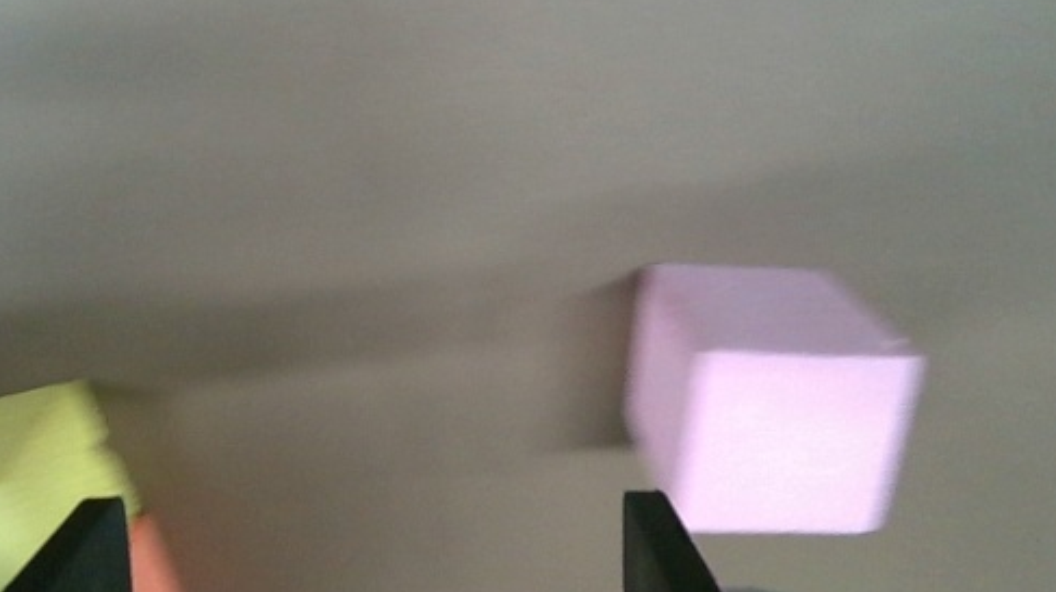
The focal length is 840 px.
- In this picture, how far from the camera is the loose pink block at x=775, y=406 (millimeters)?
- 234 millimeters
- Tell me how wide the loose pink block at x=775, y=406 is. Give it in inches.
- 3.7 inches
